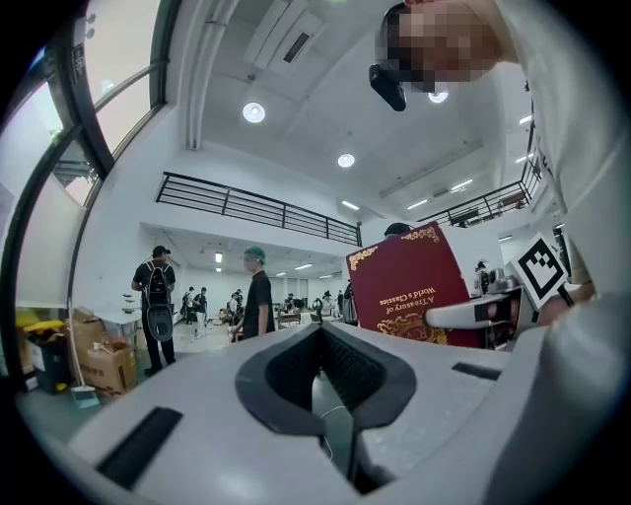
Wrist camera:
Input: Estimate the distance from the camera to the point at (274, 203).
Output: approximately 401 cm
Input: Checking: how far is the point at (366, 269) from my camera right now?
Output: approximately 24 cm
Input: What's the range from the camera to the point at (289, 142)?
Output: approximately 441 cm
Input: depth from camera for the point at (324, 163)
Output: approximately 538 cm
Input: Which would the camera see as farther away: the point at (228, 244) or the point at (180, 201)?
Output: the point at (228, 244)
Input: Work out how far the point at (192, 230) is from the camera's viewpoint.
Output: approximately 250 cm
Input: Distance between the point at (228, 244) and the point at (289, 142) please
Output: approximately 389 cm
